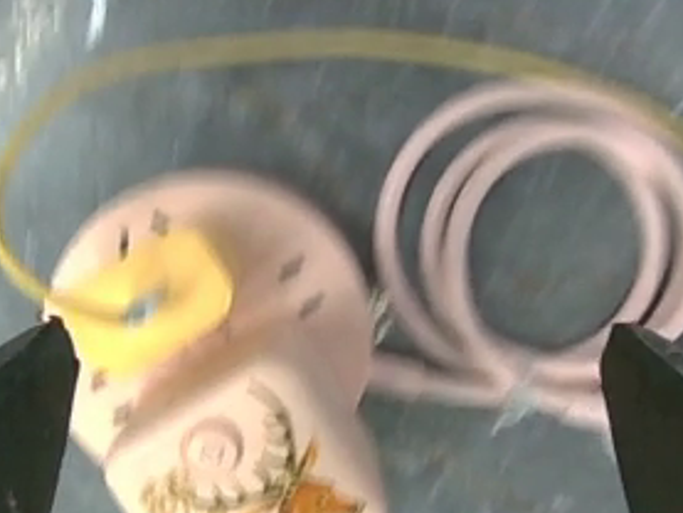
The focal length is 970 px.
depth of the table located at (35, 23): 31.0cm
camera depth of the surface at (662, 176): 31.0cm
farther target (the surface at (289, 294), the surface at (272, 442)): the surface at (289, 294)
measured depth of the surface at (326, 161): 31.8cm
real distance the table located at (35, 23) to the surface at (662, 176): 20.9cm
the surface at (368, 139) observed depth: 31.8cm
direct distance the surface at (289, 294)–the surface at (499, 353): 7.2cm
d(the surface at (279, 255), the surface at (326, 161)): 4.2cm
